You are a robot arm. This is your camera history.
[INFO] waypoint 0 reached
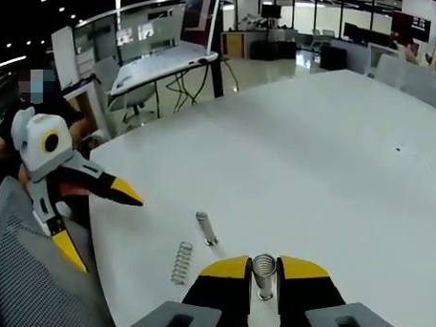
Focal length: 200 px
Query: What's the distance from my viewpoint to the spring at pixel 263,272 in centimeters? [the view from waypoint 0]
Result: approximately 10.8 cm
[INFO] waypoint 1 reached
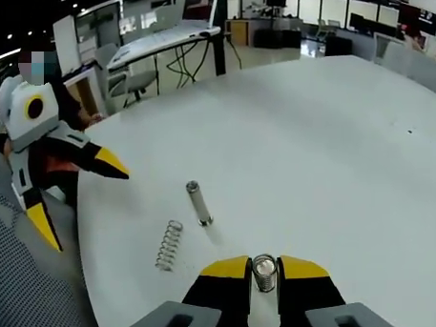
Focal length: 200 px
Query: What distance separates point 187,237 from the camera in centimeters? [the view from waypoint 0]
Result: approximately 24.9 cm
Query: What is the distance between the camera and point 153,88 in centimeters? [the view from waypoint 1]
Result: approximately 246.2 cm
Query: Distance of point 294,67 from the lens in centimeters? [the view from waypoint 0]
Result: approximately 352.5 cm
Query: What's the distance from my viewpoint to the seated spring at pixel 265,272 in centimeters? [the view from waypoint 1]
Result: approximately 10.9 cm
